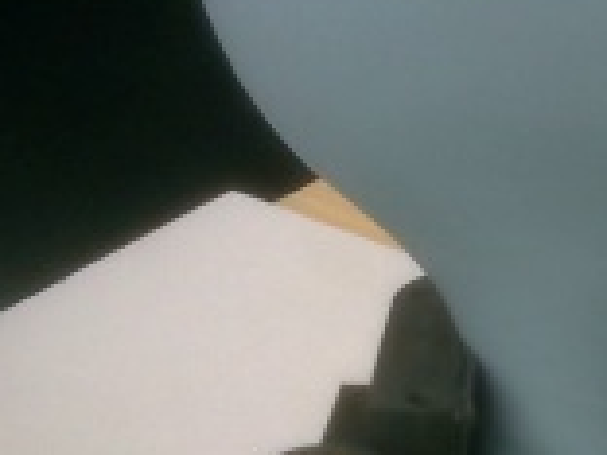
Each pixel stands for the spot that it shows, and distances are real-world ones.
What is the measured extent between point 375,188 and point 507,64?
0.058 feet

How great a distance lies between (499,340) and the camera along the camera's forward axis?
0.260 feet

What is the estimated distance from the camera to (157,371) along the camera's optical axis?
1.392 feet

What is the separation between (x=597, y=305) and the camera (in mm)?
75

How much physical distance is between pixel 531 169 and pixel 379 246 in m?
0.410

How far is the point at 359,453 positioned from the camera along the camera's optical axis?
7.2 centimetres

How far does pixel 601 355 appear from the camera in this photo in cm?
7.6

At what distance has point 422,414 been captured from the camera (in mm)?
72

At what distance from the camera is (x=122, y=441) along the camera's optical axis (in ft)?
1.258

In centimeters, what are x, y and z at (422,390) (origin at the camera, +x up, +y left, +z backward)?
(-1.5, -1.1, -7.5)

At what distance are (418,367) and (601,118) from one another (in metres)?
0.029

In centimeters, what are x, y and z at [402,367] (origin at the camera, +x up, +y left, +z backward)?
(-1.3, -1.0, -8.0)

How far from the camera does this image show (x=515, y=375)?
7.9 centimetres

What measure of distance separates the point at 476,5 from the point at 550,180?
0.053 feet

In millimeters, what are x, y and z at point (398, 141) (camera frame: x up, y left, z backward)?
(7, -9, -74)

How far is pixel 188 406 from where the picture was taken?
1.291ft
